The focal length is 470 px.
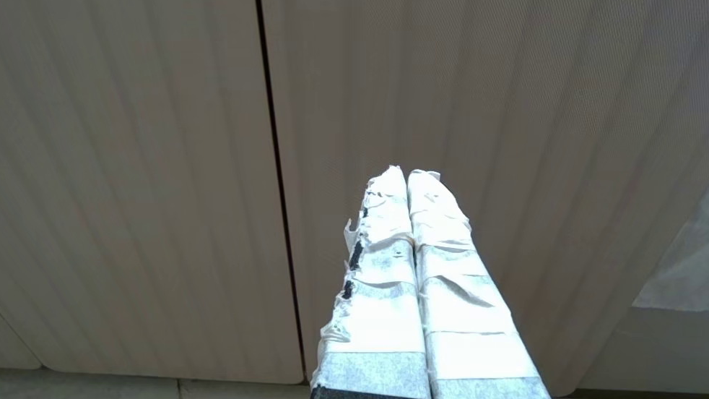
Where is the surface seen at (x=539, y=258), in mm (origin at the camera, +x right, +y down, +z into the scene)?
(206, 66, 516)

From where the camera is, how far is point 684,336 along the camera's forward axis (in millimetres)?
621

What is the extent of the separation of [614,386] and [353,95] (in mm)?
638

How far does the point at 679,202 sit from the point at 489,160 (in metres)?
0.202

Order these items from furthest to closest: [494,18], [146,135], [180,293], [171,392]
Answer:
[171,392] > [180,293] > [146,135] > [494,18]

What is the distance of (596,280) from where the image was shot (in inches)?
21.21

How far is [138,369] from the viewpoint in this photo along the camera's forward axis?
71.6cm

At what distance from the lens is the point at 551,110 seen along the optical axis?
39.6 centimetres

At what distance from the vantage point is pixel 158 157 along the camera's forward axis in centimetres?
44.7

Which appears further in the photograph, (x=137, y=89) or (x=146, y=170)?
(x=146, y=170)

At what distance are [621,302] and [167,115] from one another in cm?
55.0

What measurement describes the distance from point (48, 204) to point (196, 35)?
27.0 cm

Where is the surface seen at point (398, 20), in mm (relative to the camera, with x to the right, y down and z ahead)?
(32, -132, 353)

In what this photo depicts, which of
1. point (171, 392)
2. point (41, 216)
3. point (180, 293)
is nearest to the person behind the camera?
point (41, 216)

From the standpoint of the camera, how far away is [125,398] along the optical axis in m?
0.790

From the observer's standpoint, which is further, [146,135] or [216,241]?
[216,241]

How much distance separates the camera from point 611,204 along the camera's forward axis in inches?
18.14

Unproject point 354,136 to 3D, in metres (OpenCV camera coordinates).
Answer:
(0.000, -0.056, 0.422)

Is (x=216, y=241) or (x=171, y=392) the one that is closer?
(x=216, y=241)

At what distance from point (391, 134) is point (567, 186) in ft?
0.590

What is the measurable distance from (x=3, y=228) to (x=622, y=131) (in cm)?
64.0

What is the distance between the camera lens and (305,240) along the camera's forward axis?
1.680 feet

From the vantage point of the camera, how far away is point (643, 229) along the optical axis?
18.94 inches
